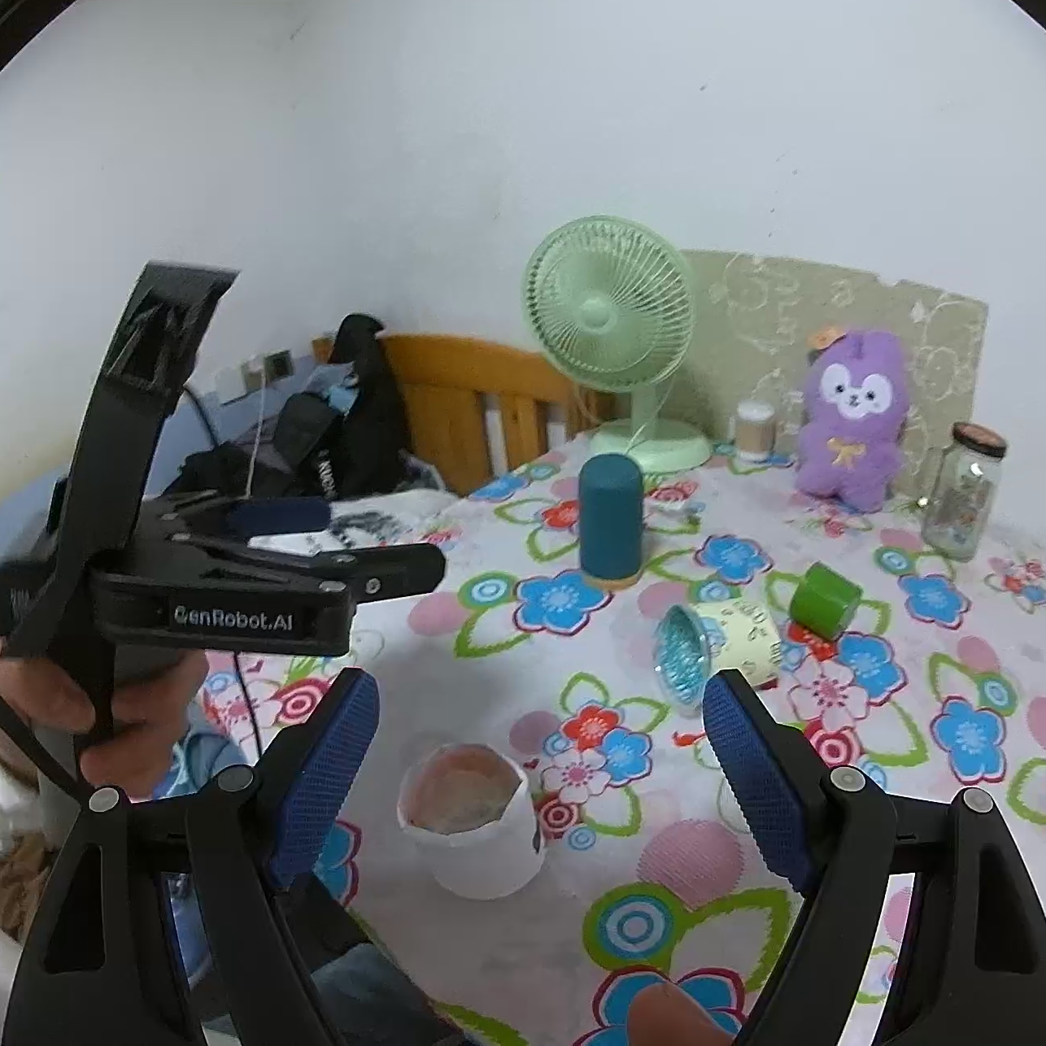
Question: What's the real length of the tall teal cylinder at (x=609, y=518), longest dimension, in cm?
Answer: 11.2cm or so.

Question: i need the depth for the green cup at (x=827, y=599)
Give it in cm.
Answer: The green cup at (x=827, y=599) sits about 33.7cm away.

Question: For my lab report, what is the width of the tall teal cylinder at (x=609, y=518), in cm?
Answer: Around 5.4cm, I'd say.

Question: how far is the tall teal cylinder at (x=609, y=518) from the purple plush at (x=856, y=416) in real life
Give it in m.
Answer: It comes to 0.340m.

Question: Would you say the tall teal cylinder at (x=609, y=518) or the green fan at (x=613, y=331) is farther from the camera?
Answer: The green fan is deeper.

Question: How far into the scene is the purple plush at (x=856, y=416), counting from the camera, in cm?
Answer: It's about 47.9cm away.

